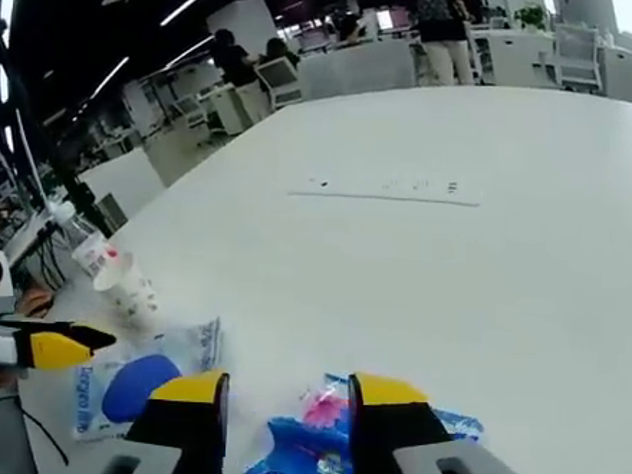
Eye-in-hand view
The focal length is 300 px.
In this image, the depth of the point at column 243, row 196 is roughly 53.1 cm.
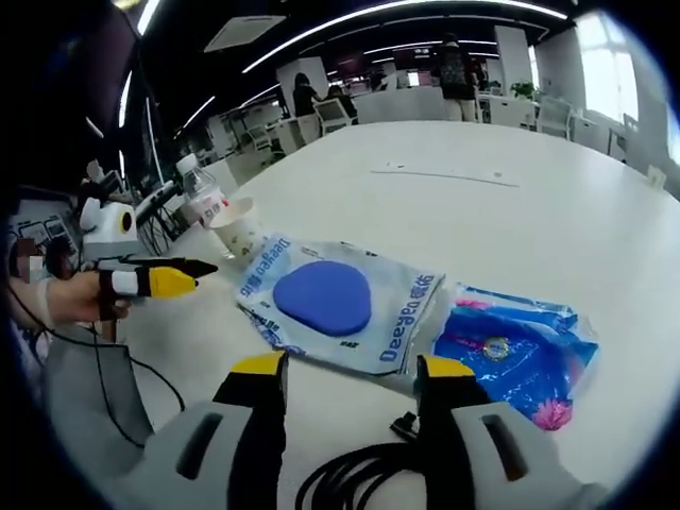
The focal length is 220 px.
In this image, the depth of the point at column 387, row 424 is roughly 12.1 cm.
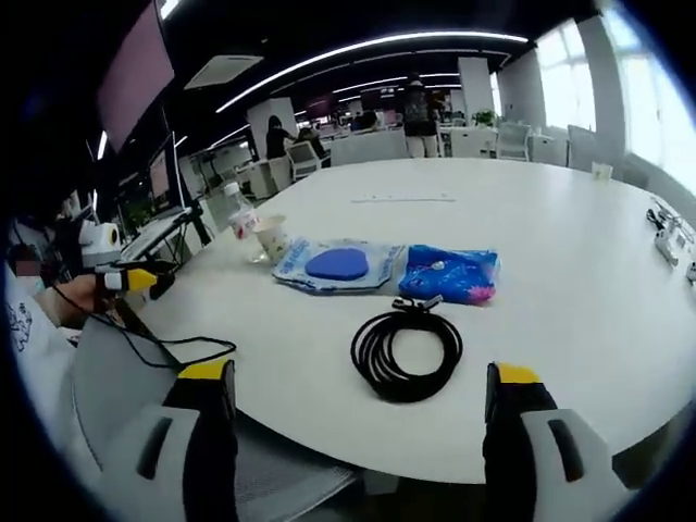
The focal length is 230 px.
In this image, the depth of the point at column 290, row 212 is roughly 68.0 cm.
